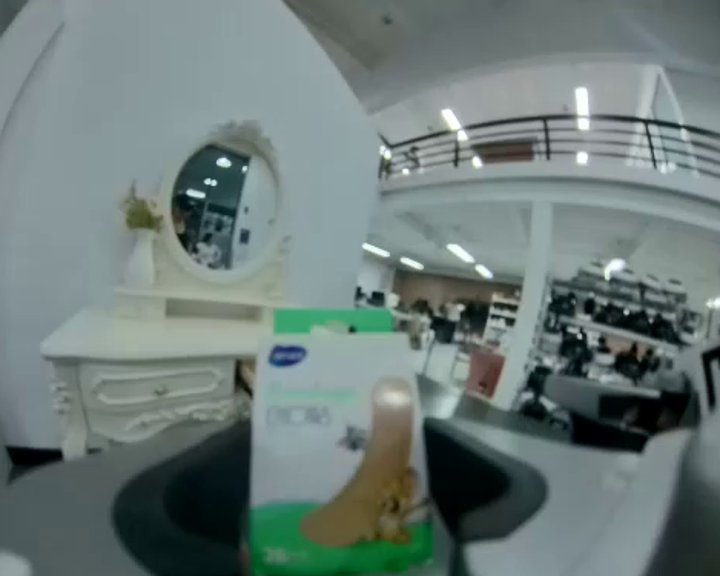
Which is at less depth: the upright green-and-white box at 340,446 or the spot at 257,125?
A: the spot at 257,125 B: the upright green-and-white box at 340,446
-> B
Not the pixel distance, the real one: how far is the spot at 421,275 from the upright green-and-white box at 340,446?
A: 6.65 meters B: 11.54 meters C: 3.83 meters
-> A
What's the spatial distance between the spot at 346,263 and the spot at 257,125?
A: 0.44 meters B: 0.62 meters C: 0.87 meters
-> C
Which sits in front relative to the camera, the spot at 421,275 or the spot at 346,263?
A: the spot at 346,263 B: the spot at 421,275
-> A
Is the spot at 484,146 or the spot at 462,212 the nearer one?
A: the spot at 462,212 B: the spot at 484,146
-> B
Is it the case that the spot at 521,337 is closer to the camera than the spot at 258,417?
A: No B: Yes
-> A
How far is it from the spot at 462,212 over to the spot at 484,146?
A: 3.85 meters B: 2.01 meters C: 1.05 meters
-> C
